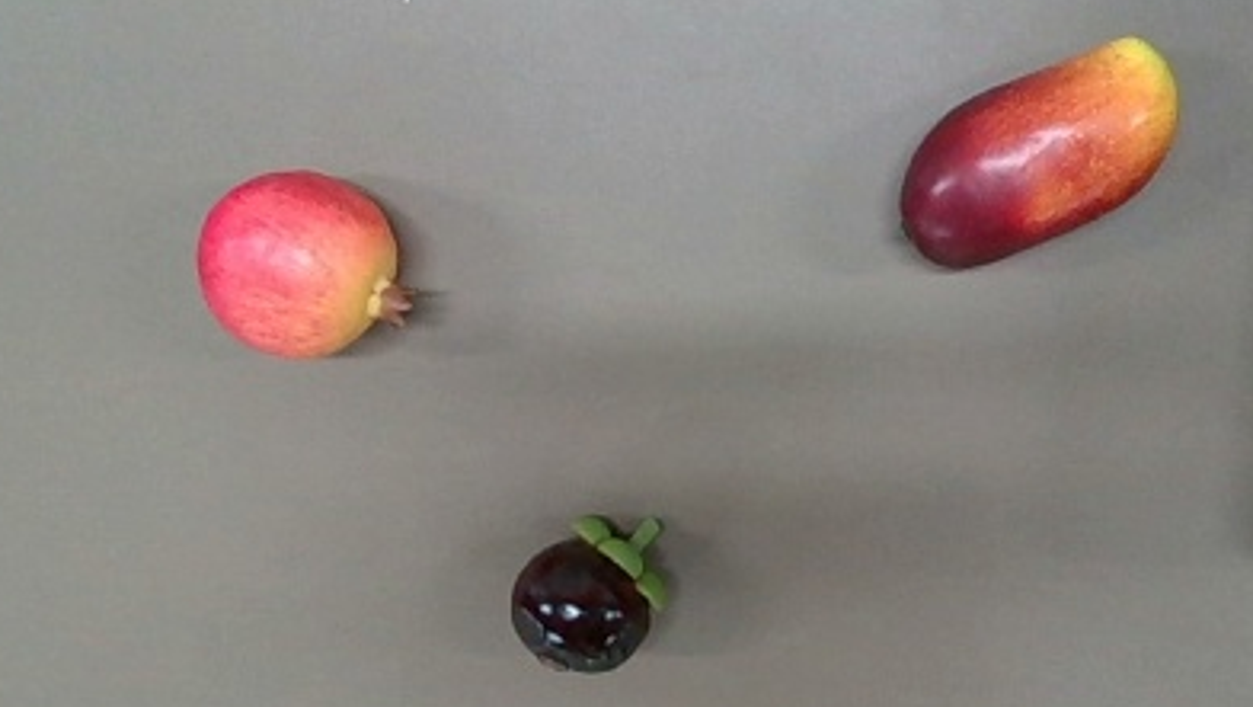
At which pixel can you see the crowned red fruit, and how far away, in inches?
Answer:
(295, 267), 19 in
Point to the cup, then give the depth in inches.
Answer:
No cup in this image
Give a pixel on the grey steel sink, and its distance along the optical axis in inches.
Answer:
No grey steel sink visible
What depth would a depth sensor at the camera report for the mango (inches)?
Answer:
18 in
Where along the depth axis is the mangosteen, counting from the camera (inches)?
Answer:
20 in
